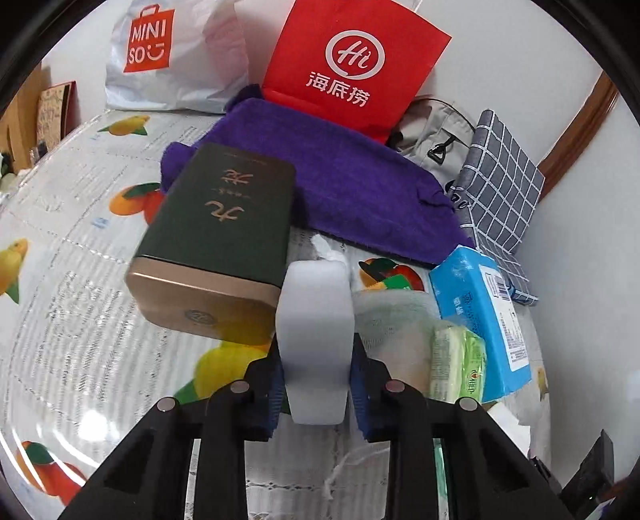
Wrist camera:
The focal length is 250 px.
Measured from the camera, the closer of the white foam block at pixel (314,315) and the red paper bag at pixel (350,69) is the white foam block.
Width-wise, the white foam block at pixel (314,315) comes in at 3 cm.
